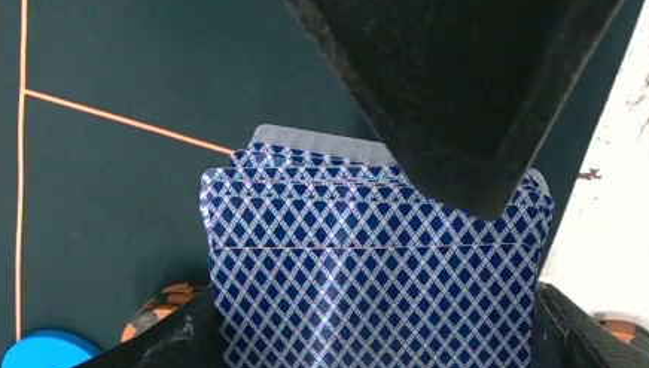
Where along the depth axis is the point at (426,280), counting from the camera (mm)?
122
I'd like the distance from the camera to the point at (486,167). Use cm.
7.7
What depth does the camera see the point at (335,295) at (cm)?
12.6
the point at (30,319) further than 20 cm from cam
yes
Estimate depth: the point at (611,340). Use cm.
9.9
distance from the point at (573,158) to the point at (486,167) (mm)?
136
